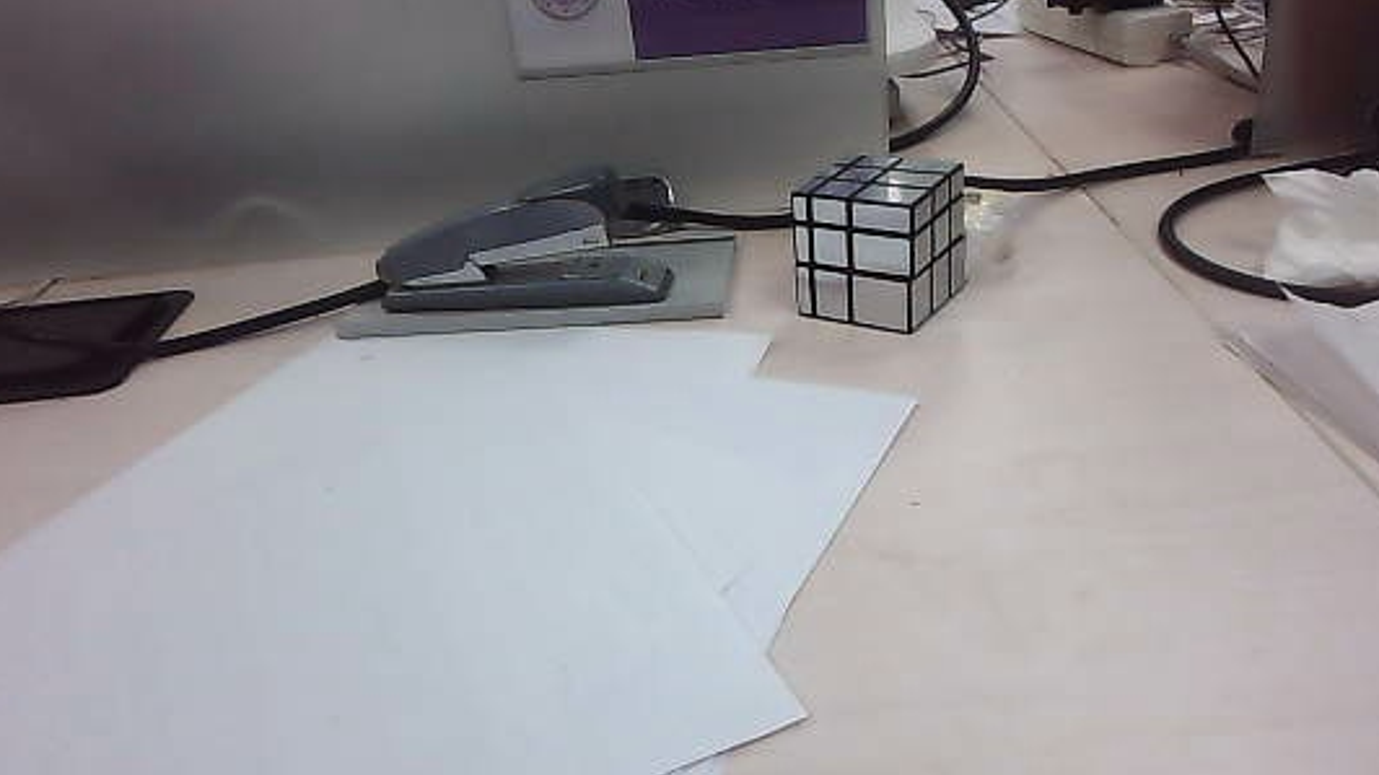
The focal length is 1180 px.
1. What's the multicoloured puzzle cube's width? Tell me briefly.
74mm or so.
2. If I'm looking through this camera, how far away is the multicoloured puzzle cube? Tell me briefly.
I'd say 483mm.
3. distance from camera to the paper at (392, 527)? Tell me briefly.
406mm from the camera.
